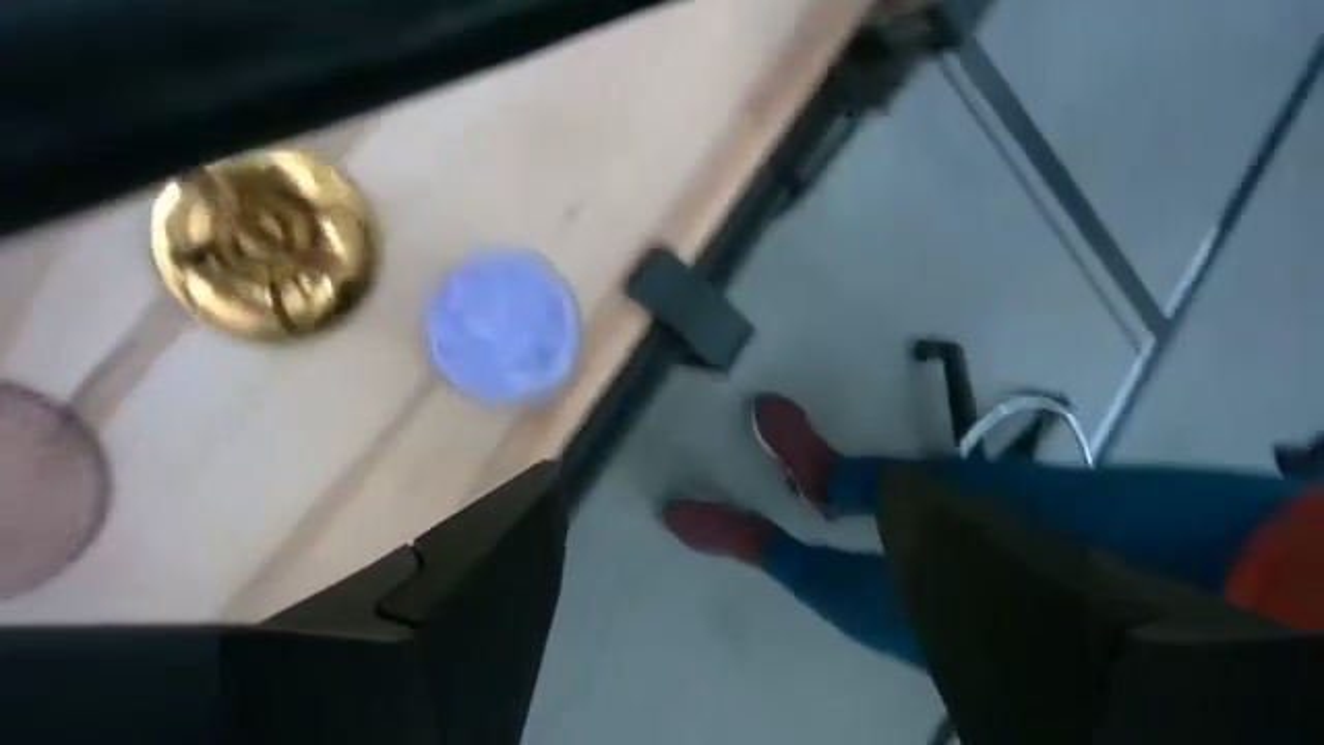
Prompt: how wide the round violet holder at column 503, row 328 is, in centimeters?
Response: 5.0 cm

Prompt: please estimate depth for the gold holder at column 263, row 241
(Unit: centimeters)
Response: 21.1 cm

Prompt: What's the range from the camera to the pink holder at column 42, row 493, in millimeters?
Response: 202 mm

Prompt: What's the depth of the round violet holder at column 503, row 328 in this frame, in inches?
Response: 8.7 in

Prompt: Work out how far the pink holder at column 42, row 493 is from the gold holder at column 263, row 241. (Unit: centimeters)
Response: 10.1 cm

